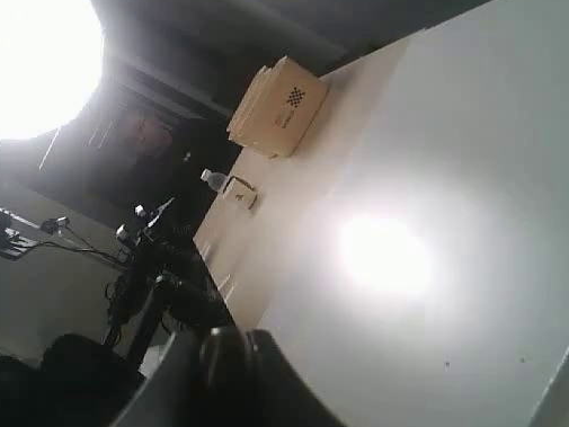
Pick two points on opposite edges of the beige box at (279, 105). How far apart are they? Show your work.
True span ≈ 27.3 cm
Edges: (255, 149), (300, 67)
Span in the image = √((300 - 255)² + (149 - 67)²) = 94 px
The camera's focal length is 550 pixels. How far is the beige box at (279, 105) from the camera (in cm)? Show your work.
Depth = focal length × true span / span in the image = 550 × 27.3 / 94 = 159.7 cm
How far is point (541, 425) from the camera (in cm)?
39.5
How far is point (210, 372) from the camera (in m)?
0.098
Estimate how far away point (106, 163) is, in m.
3.093
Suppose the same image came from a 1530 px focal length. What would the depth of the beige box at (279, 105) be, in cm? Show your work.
Depth = focal length × true span / span in the image = 1530 × 27.3 / 94 = 444.4 cm
